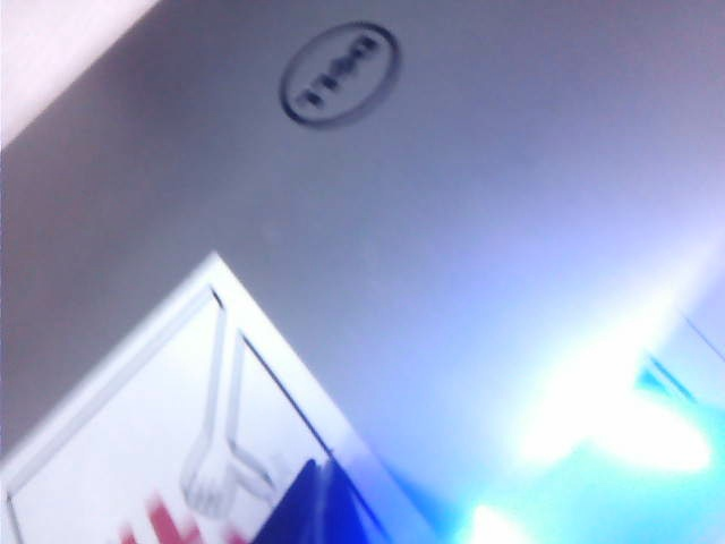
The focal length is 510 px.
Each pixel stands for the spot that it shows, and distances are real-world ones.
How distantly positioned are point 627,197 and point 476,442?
5.7cm

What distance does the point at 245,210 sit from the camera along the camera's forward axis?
0.140 m

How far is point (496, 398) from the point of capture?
3.79 inches

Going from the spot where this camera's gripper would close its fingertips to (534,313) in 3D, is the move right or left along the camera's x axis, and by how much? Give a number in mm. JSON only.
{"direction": "right", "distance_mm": 41}

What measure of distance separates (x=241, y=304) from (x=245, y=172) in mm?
41

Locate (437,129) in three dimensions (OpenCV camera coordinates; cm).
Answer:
(1.6, -3.6, 12.8)

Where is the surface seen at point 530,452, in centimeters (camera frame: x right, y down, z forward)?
(2.8, 3.2, 9.1)

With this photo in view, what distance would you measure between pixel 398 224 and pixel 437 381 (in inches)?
1.51

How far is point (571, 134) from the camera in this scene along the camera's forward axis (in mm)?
114

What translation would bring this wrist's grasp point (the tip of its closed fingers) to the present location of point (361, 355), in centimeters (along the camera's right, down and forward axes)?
(0.7, -2.0, 1.5)

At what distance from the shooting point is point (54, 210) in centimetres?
17.5

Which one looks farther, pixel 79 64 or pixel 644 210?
pixel 79 64

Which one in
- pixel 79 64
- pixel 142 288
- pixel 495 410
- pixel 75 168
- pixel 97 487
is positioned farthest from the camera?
pixel 79 64

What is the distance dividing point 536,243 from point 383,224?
1.39 inches

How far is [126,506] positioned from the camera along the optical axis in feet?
0.381

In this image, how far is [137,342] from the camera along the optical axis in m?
0.134

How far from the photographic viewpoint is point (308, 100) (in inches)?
5.86

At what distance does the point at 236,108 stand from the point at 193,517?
11.5cm

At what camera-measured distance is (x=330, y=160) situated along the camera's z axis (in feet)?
0.446

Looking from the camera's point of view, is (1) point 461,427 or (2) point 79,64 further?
(2) point 79,64

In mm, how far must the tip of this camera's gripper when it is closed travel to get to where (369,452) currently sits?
11

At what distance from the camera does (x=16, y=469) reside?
130mm

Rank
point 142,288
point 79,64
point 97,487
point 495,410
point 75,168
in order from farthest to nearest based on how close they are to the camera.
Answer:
1. point 79,64
2. point 75,168
3. point 142,288
4. point 97,487
5. point 495,410

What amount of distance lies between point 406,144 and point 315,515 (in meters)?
0.087

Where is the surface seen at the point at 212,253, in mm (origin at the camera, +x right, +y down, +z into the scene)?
(-43, -5, 138)
